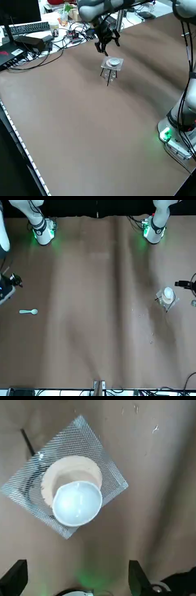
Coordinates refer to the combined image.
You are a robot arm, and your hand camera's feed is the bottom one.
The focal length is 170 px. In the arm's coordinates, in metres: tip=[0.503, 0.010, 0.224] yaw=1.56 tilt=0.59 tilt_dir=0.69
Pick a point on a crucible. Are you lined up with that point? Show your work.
Crucible: pixel (77, 502)
Going straight down, the gripper lands at: (58, 517)
Error right in the picture ~ 0.026 m
Error up in the picture ~ 0.017 m
Picture right, in the arm's axes = (cos(yaw), sin(yaw)) = (cos(1.56), sin(1.56)) = (0.011, 1.000)
Picture up, in the arm's axes = (-sin(yaw), cos(yaw)) = (-1.000, 0.011)
Move = error right * picture right + error up * picture up = 0.026 * (0.011, 1.000) + 0.017 * (-1.000, 0.011) = (-0.017, 0.026) m
New position = tip + move = (0.503, 0.010) + (-0.017, 0.026) = (0.486, 0.036) m
Length of the move = sqrt((-0.017)**2 + 0.026**2) = 0.031 m
Lined up (within 0.02 m)? 0.031 >= 0.02, so no
